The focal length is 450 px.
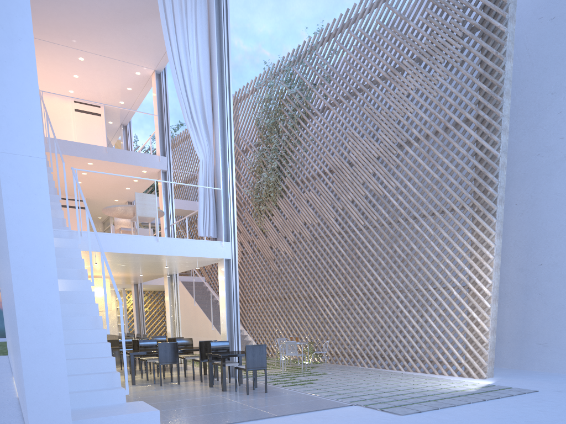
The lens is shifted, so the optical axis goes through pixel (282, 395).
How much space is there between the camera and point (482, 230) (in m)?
4.39

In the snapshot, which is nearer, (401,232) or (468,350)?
(468,350)

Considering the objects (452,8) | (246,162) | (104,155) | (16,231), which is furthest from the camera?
(246,162)

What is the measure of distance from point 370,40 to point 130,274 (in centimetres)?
392

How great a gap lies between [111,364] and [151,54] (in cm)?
456

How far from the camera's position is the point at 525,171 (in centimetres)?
490

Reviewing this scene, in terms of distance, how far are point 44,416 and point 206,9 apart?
4.31 m

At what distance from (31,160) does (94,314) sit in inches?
53.4

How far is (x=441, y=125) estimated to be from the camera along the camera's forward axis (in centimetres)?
572

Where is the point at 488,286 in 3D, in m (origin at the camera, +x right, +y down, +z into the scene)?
(1.98, -1.04, 4.38)

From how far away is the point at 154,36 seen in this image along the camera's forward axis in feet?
16.6

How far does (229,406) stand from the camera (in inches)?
130

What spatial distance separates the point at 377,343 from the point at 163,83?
4.30 meters

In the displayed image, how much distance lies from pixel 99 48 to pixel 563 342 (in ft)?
20.2

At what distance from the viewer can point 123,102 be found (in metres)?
6.60

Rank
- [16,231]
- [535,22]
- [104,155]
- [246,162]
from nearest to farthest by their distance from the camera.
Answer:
1. [16,231]
2. [535,22]
3. [104,155]
4. [246,162]

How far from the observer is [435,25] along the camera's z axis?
4.48 metres

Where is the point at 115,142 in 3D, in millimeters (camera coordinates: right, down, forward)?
(-2972, -4484, 8085)

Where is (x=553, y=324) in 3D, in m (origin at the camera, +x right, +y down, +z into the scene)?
(2.86, -0.74, 4.82)

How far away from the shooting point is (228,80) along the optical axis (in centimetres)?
438

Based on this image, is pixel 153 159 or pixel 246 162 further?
pixel 246 162

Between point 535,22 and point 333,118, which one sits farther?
point 333,118

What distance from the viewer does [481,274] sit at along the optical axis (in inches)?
171
